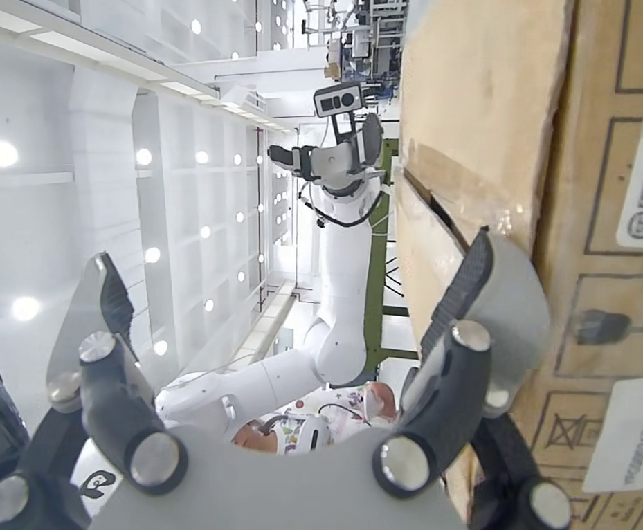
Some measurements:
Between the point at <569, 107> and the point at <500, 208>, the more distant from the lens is the point at <500, 208>.
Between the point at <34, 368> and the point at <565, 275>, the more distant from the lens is the point at <34, 368>.
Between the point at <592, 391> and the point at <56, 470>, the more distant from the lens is the point at <592, 391>.
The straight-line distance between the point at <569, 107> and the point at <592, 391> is 0.074 metres.
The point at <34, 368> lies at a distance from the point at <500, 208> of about 4.281 metres.
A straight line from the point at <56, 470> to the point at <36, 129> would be 4.302 metres long.
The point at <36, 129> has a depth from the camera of 2.927 metres.
